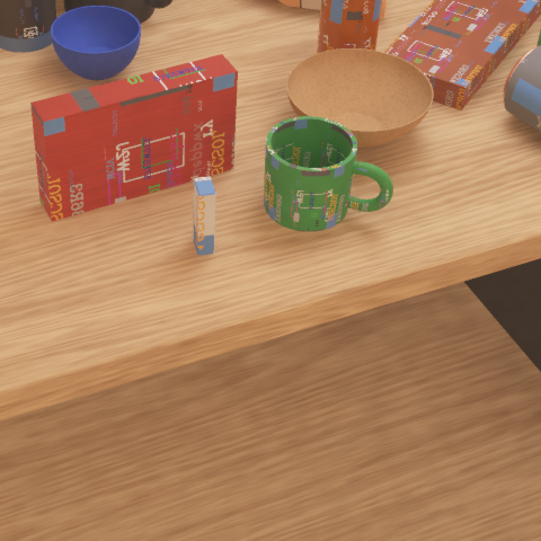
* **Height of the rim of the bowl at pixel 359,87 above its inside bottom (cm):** 4
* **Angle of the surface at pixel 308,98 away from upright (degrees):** 46
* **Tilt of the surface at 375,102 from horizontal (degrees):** 38
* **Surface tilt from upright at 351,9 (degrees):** 0
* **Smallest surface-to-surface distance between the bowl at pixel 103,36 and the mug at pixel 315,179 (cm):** 19
